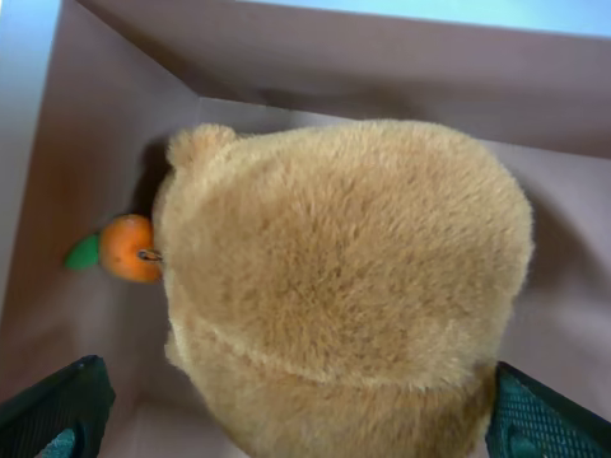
required lateral move for the plush = right
